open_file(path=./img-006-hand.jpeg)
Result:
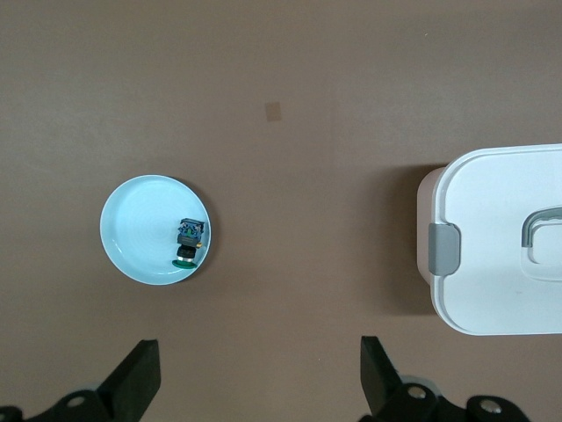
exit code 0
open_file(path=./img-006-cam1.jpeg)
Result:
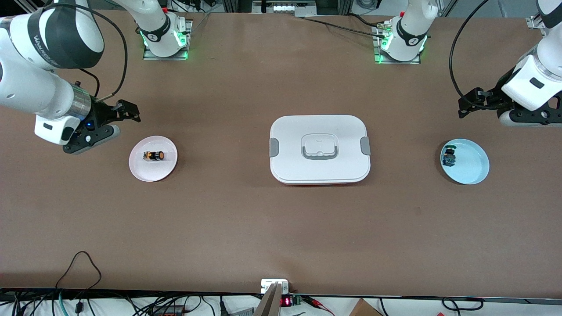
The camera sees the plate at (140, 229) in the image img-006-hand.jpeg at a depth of 0.573 m.
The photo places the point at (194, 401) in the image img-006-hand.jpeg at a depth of 0.620 m.
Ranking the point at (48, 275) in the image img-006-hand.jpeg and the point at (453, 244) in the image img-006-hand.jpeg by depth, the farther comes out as the point at (48, 275) in the image img-006-hand.jpeg.
